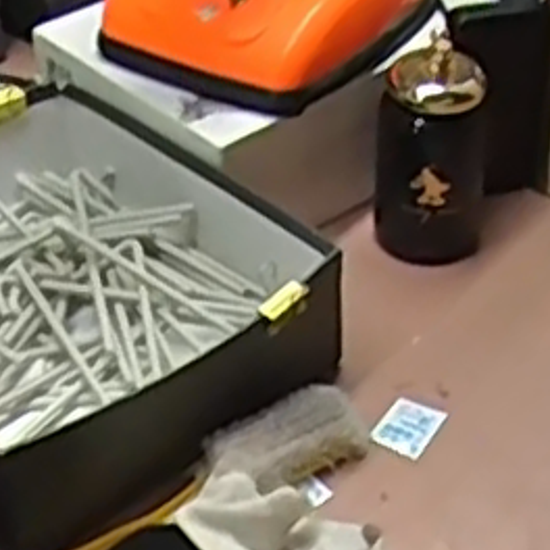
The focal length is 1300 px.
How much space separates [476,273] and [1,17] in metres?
0.482

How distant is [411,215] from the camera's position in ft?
2.974

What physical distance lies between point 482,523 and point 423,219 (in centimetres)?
24.1

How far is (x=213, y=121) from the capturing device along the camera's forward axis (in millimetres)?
888

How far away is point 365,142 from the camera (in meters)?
0.938

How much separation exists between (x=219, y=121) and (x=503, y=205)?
227 mm

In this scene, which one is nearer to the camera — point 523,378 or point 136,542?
point 136,542

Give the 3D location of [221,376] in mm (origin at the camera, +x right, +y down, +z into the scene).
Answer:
(-31, 59, 759)

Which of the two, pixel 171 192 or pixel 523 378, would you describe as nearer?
pixel 523 378

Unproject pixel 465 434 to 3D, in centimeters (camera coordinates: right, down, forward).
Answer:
(12.2, 10.2, 82.1)

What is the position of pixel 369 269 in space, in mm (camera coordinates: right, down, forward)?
(67, -3, 915)

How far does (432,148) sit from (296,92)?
10.0 cm

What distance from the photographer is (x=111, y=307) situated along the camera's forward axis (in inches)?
34.06

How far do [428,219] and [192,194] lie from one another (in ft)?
0.533

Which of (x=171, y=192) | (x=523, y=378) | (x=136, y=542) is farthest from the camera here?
(x=171, y=192)

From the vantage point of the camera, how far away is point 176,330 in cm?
85.2

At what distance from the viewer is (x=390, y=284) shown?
904mm

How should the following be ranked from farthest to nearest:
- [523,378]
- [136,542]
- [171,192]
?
[171,192]
[523,378]
[136,542]

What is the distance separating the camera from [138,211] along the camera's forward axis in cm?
93.0

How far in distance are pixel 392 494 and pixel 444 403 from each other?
87 mm

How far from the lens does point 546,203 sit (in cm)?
98.5

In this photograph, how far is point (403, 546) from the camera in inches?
28.84
